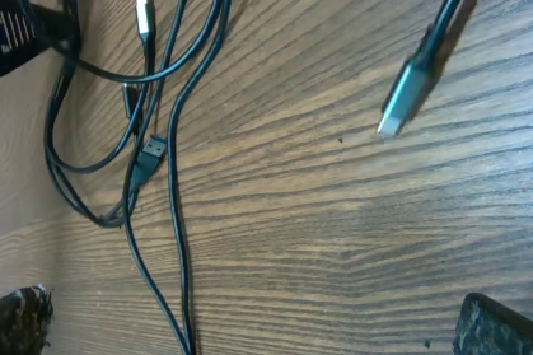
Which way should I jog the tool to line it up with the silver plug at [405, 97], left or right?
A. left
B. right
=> B
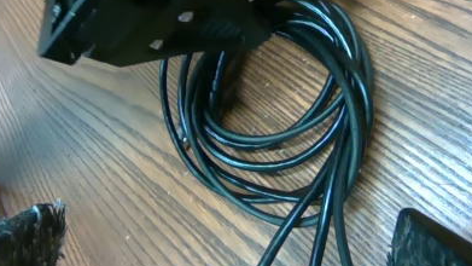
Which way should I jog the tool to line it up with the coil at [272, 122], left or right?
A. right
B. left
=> A
